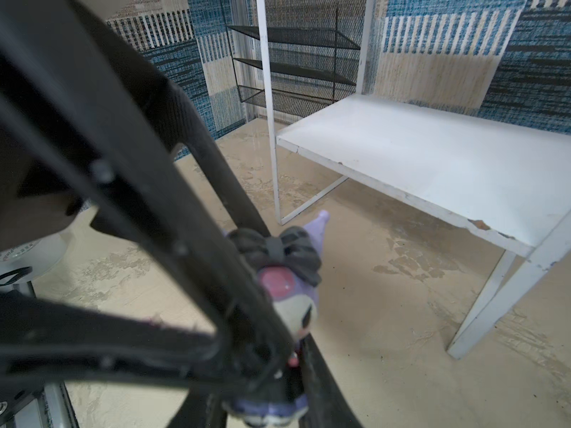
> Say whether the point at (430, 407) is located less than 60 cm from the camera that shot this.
Yes.
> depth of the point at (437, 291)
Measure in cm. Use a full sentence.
The estimated depth of the point at (437, 291) from the camera is 34.2 cm.
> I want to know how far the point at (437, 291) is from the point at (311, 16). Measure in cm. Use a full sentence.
The segment joining the point at (437, 291) and the point at (311, 16) has a length of 62.4 cm.
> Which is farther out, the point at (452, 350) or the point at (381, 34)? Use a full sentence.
Ranking the point at (452, 350) and the point at (381, 34) by depth, the farther comes out as the point at (381, 34).
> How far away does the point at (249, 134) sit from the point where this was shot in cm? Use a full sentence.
Judging by eye, the point at (249, 134) is 74.5 cm from the camera.
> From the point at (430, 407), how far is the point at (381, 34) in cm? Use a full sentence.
The vector from the point at (430, 407) to the point at (381, 34) has a length of 62.3 cm.
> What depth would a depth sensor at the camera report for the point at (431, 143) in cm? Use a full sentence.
The point at (431, 143) is at a depth of 29.2 cm.
